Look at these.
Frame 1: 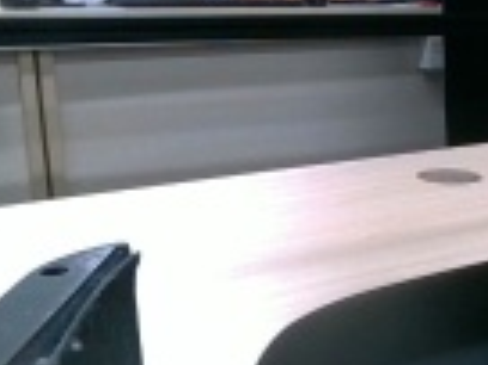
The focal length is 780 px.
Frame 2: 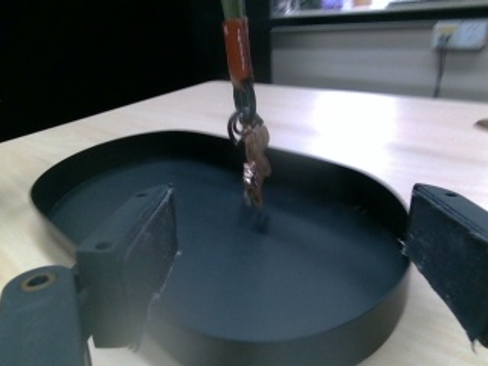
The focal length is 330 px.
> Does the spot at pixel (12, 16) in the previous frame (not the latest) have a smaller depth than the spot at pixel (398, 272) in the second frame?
no
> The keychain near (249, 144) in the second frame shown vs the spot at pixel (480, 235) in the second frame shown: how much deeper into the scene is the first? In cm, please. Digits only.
15
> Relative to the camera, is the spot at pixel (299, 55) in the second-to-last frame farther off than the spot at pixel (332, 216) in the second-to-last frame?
yes
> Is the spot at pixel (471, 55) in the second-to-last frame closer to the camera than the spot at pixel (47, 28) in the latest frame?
no
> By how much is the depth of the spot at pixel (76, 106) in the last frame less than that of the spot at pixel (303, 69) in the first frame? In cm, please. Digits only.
75
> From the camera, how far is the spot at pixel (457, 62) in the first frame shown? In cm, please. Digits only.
162
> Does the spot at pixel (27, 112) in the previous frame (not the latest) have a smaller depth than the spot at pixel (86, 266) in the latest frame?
no
